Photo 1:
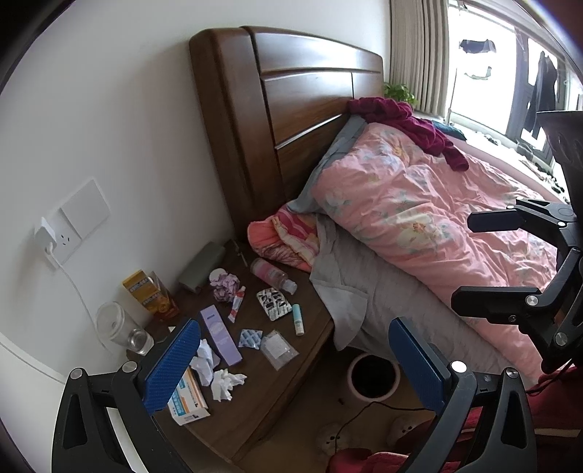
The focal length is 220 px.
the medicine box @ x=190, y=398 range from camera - 33.2 cm
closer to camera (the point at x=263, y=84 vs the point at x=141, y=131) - The point at x=141, y=131
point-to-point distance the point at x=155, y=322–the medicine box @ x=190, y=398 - 24.9 cm
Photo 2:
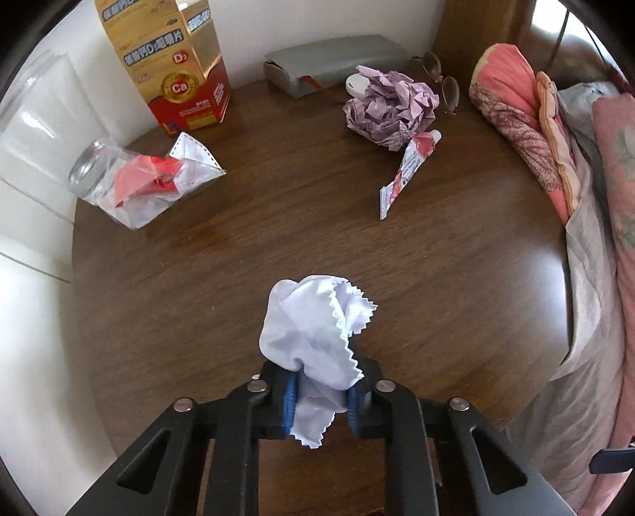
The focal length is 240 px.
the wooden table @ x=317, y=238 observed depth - 15.3 cm
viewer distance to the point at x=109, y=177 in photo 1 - 31.0 cm
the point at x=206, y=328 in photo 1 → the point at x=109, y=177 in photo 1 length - 39.6 cm
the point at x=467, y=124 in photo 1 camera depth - 148.1 cm
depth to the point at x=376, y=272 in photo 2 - 14.8 cm
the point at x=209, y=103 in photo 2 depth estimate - 16.1 cm
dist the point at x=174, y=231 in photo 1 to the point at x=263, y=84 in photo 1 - 42.5 cm
